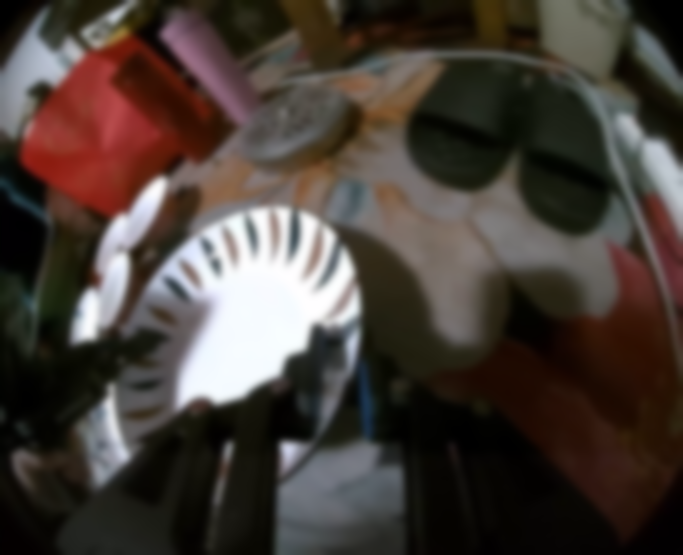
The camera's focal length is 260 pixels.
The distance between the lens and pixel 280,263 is 7 inches.
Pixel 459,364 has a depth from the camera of 6 inches.
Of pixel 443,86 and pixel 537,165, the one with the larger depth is pixel 443,86.
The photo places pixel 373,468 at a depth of 5 inches.
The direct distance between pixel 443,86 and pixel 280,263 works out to 8 inches.
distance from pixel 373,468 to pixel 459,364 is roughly 4 inches
